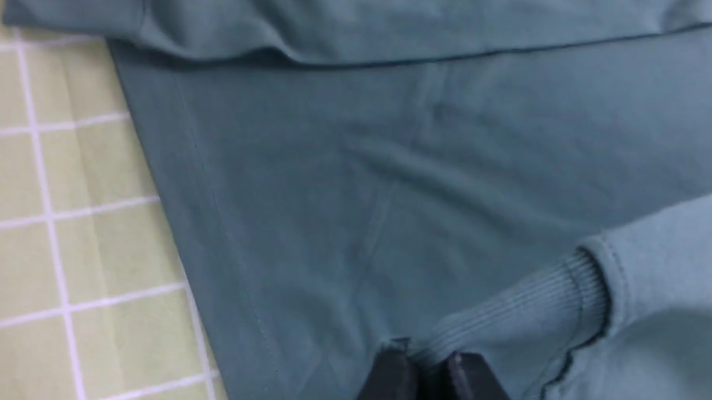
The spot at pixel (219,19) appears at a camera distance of 13.0in.
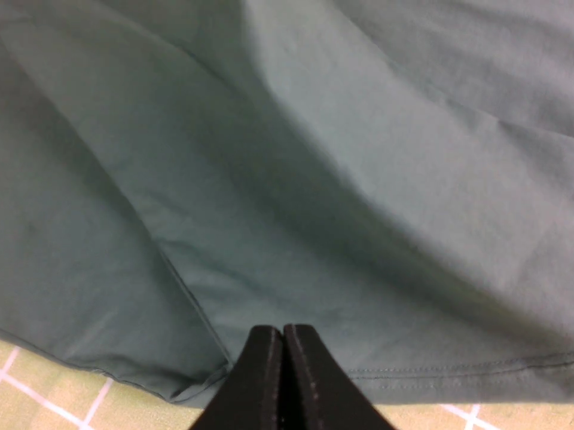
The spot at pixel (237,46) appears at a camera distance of 11.5in.
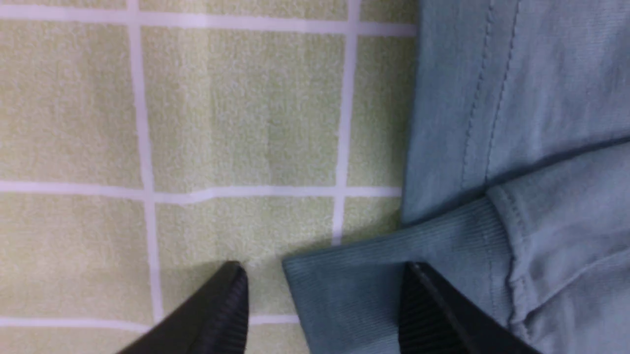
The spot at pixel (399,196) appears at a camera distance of 4.5in.
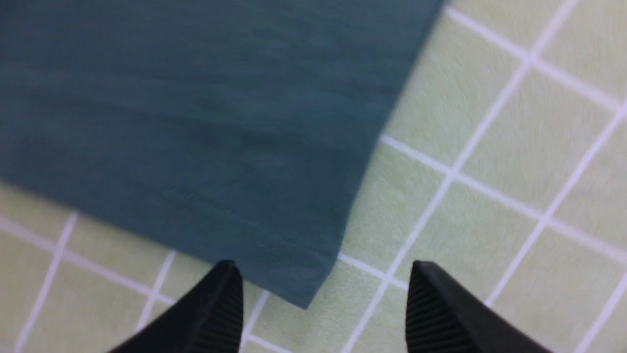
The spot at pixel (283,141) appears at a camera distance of 6.3in.
